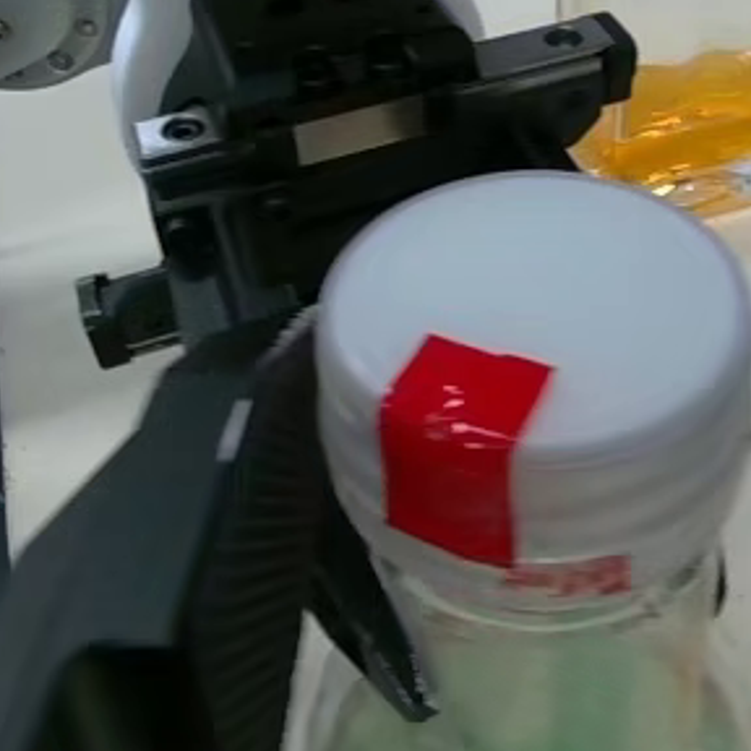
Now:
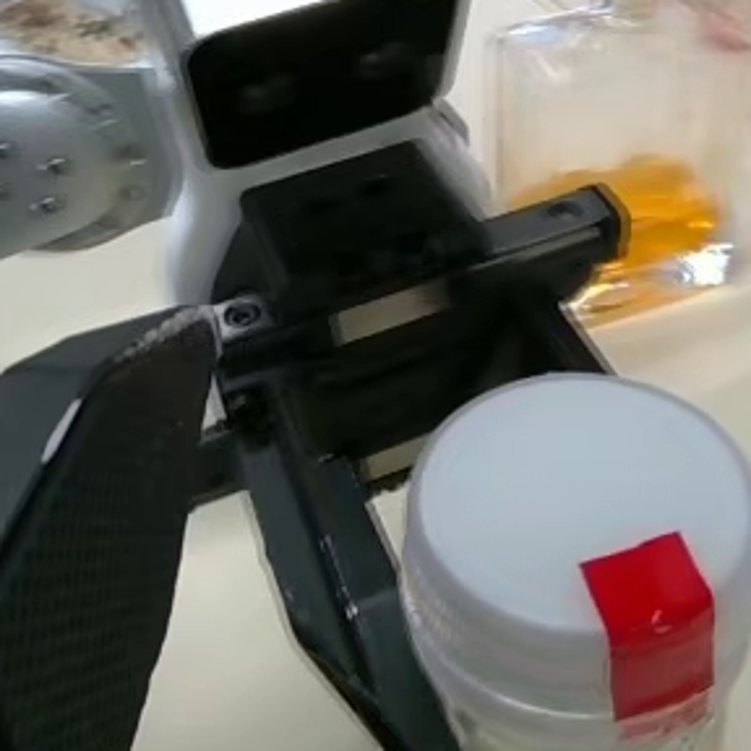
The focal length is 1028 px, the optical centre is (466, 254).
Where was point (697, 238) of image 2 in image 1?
out of view
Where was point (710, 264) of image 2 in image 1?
out of view
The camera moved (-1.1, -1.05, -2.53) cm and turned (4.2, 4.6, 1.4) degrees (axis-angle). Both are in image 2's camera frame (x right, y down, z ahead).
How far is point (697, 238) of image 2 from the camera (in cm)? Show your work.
Same point in image 1: out of view, so can't triangulate
Estimated depth ≈ 40.8 cm
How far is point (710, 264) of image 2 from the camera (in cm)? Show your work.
Same point in image 1: out of view, so can't triangulate
Estimated depth ≈ 43.3 cm
